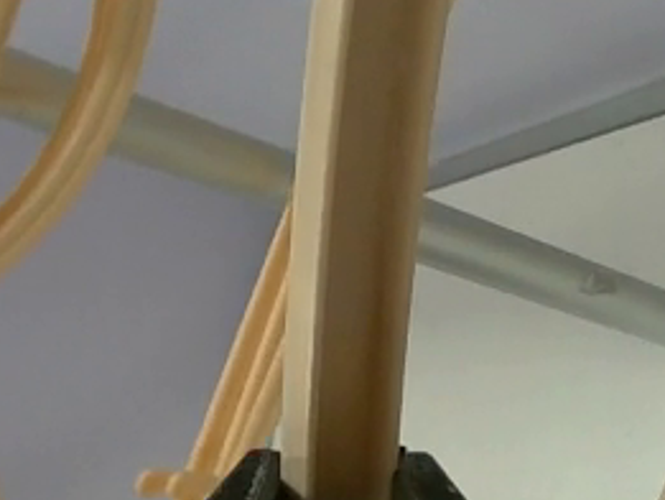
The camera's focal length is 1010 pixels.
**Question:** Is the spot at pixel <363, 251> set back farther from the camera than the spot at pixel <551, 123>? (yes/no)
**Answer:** No.

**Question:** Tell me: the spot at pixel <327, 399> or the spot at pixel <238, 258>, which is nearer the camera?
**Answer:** The spot at pixel <327, 399> is closest.

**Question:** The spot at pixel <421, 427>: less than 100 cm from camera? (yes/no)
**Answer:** Yes.

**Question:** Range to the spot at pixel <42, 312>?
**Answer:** Depth: 85.0 cm.

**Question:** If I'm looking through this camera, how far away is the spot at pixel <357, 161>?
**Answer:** Around 11.5 cm.

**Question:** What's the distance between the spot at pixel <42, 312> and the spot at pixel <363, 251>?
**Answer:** I get 77.6 cm.

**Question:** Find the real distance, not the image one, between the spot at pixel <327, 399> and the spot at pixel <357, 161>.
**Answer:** Looks like 2.8 cm.

